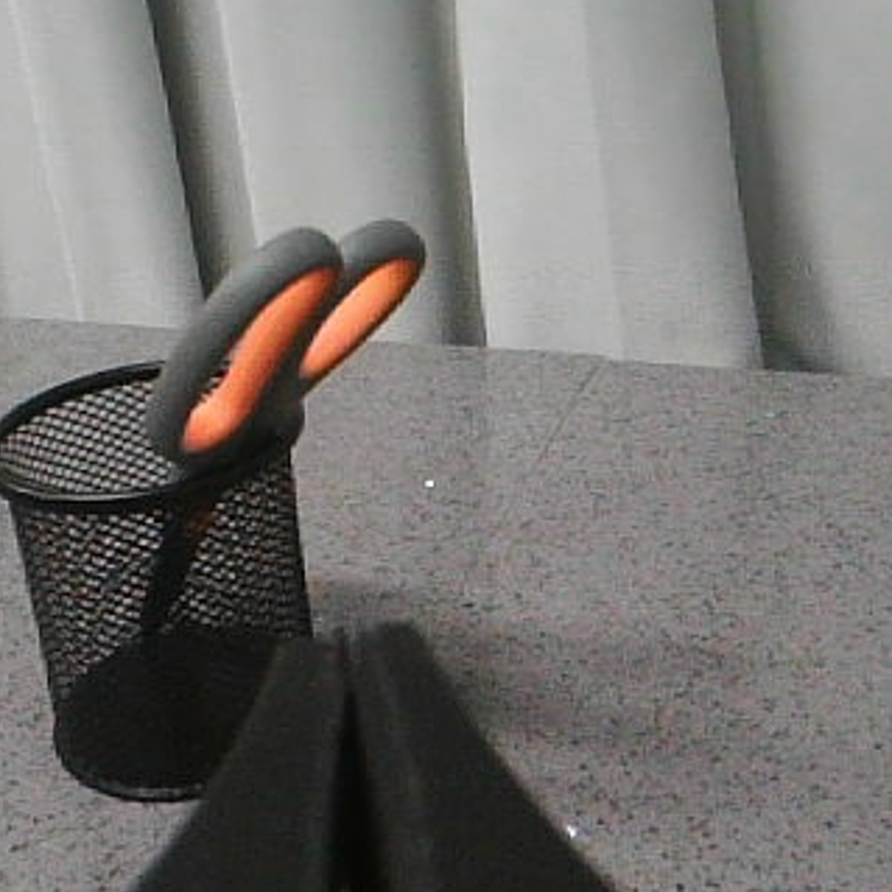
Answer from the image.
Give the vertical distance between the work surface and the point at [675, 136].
Approximately 10.0 cm.
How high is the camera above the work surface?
Approximately 25.0 cm.
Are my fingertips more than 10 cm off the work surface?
Yes.
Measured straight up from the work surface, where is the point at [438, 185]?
Approximately 7.1 cm.
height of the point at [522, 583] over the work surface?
Approximately 0.0 cm.
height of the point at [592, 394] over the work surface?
Approximately 0.0 cm.
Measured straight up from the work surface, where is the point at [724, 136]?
Approximately 9.6 cm.
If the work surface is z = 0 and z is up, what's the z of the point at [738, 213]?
Approximately 6.1 cm.
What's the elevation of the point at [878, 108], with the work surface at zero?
Approximately 10.3 cm.
